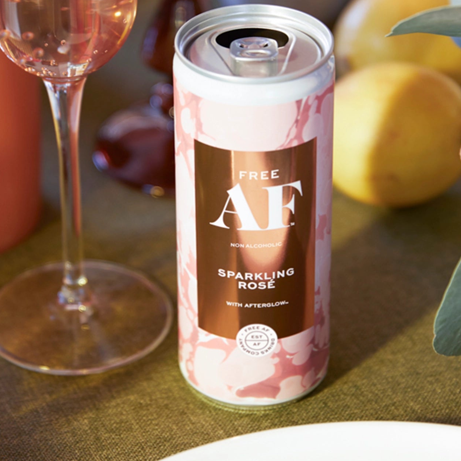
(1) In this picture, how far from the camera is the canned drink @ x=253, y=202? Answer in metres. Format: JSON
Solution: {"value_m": 0.479}
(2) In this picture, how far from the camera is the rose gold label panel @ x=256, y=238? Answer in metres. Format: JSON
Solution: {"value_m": 0.484}
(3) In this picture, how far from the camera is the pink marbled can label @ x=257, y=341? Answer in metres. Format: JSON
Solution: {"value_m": 0.501}
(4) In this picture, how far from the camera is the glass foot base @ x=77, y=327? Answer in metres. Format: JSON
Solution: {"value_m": 0.565}
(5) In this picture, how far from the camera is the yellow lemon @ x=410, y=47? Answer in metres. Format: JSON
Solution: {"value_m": 0.654}
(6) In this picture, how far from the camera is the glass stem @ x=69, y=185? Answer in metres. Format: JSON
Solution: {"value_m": 0.551}
